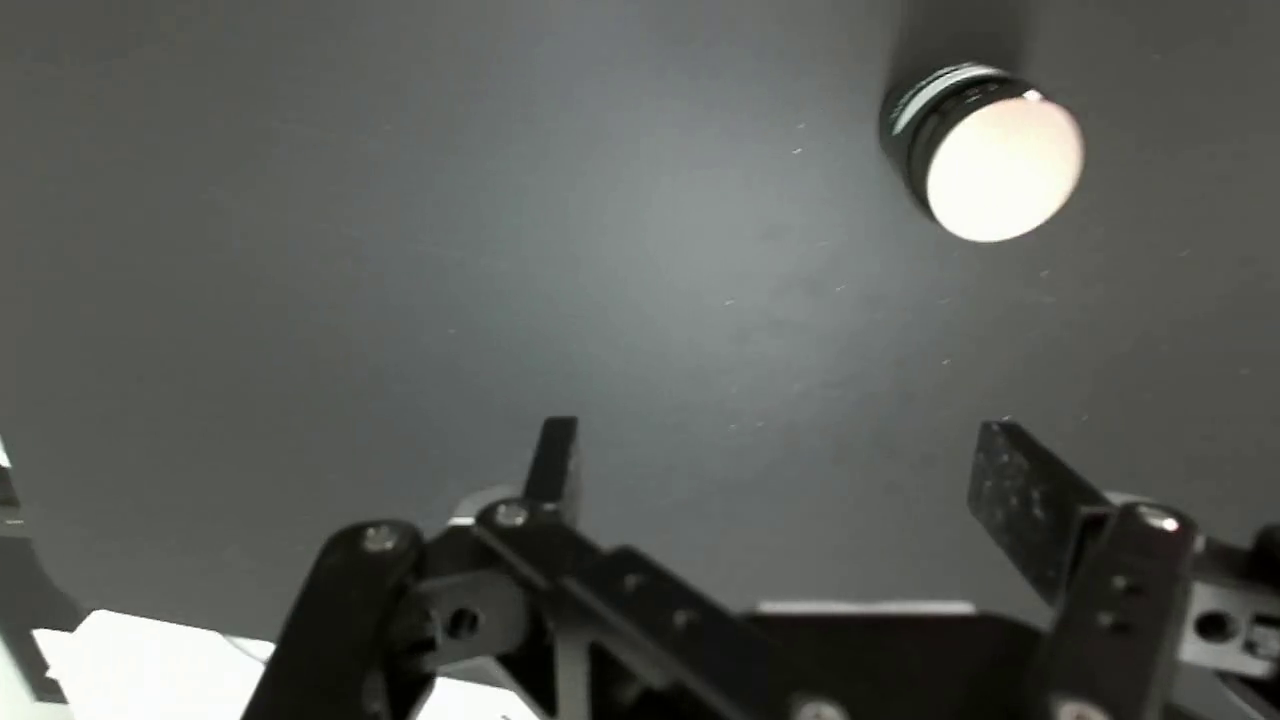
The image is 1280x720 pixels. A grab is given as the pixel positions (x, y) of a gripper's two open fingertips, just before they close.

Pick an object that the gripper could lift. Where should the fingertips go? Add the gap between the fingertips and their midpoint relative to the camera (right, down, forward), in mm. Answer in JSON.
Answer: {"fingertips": [[911, 228], [1055, 70]], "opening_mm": 81, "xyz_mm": [144, -90, 314]}

